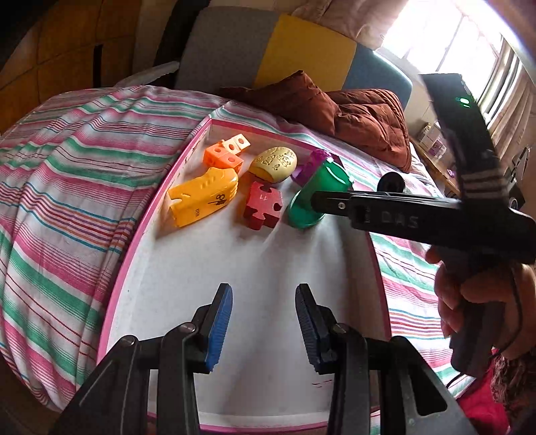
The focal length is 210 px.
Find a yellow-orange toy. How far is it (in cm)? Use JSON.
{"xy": [209, 192], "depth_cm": 16.0}
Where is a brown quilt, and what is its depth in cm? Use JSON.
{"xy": [365, 118], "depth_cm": 39.1}
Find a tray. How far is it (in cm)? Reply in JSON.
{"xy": [263, 385], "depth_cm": 10.8}
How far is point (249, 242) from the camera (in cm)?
17.3
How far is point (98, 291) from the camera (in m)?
0.103
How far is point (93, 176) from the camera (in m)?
0.171
